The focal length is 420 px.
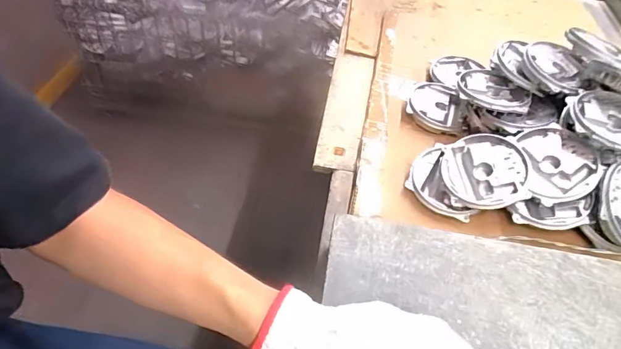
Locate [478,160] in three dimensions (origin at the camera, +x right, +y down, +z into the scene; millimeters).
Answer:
(227, -19, 564)

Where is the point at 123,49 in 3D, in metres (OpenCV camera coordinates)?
(-0.679, -0.457, 1.518)

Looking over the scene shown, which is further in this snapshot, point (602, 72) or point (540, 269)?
point (602, 72)

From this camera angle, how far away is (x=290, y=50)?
58.77 inches

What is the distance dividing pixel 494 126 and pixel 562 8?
670mm

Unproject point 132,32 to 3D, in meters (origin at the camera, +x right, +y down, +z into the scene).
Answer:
(-0.645, -0.515, 1.513)

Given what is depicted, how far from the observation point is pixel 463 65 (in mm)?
782

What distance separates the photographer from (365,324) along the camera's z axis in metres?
0.288

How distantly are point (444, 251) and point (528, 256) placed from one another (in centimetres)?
9.2

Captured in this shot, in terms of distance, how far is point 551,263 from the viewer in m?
0.445

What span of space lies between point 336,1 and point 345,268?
144.9 centimetres

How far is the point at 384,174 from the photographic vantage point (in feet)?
1.962

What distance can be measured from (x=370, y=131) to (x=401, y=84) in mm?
134

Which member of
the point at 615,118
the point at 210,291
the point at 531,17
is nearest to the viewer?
the point at 210,291

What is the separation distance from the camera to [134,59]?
5.067 feet

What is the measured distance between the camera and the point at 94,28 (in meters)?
1.421

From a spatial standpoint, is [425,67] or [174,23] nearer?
[425,67]

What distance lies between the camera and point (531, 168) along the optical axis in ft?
1.845

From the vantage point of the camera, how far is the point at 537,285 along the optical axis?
428mm

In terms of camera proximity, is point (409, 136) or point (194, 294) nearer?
point (194, 294)

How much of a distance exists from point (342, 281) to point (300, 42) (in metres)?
1.201

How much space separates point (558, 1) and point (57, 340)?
128.3 cm

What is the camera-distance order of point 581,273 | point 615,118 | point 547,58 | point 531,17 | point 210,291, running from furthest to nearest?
point 531,17 > point 547,58 > point 615,118 > point 581,273 > point 210,291
